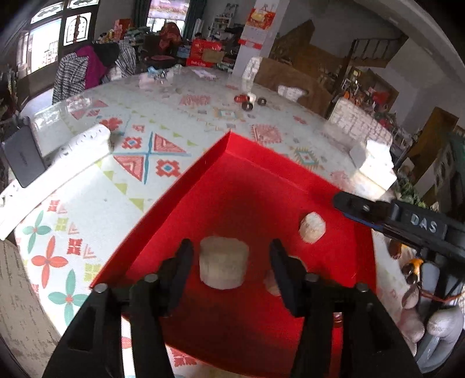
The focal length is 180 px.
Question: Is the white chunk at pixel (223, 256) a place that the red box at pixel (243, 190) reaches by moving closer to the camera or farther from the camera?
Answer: closer

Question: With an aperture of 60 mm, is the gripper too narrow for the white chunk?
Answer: no

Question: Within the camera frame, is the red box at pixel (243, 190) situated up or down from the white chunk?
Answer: up

